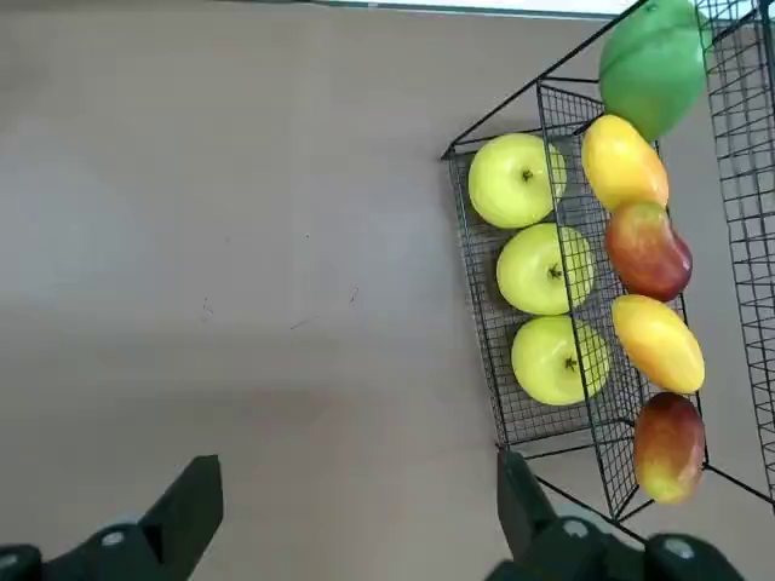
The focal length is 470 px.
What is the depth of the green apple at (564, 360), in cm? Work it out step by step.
True size ≈ 11.1 cm
Endpoints: (512, 360), (609, 360)
Size in pixels = 609 - 512 = 97 px
Depth = focal length × true size / size in pixels = 470 × 11.1 / 97 = 53.8 cm
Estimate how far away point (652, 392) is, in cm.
63.0
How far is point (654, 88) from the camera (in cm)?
37.1
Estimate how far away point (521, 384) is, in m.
0.572
